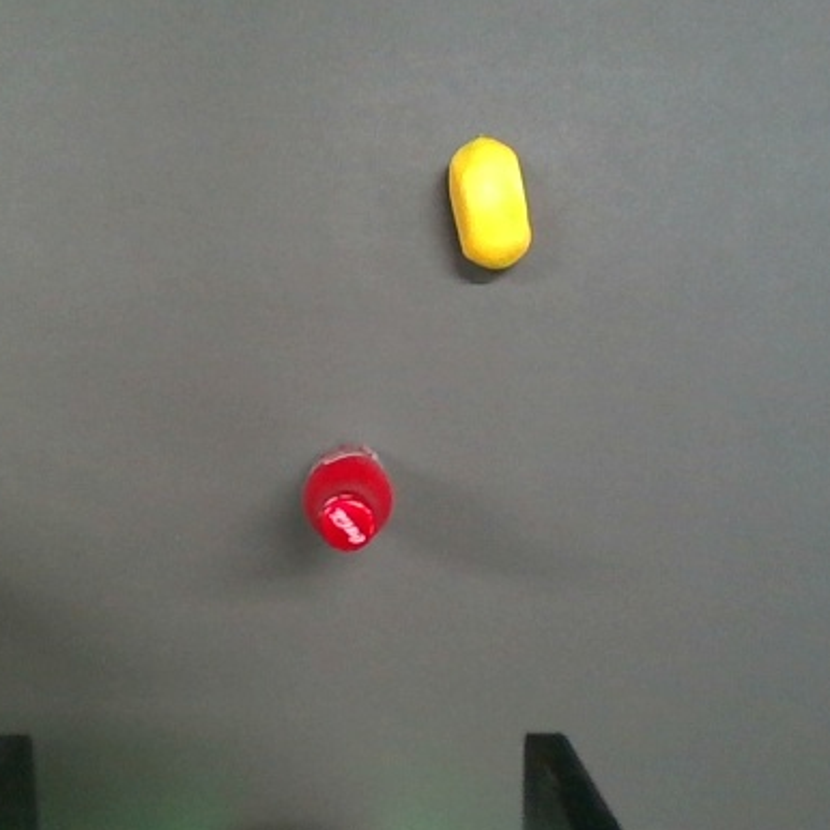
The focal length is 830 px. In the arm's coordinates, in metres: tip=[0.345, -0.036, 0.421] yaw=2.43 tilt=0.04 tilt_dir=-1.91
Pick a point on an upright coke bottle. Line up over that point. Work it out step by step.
Upright coke bottle: at (347, 499)
Going straight down, the gripper lands at: (313, 524)
Error right in the image ≈ 0.017 m
Error up in the image ≈ 0.013 m
Image right, in the arm's axes = (cos(yaw), sin(yaw)) = (cos(2.43), sin(2.43)) = (-0.757, 0.653)
Image up, in the arm's axes = (-sin(yaw), cos(yaw)) = (-0.653, -0.757)
Move = error right · image right + error up · image up = 0.017 · (-0.757, 0.653) + 0.013 · (-0.653, -0.757) = (-0.021, 0.001) m
Target = tip + move = (0.345, -0.036) + (-0.021, 0.001) = (0.324, -0.035) m
Distance to move = √((-0.021)² + 0.001²) = 0.021 m
Lined up before moving (within 0.02 m)? 0.021 ≥ 0.02, so no
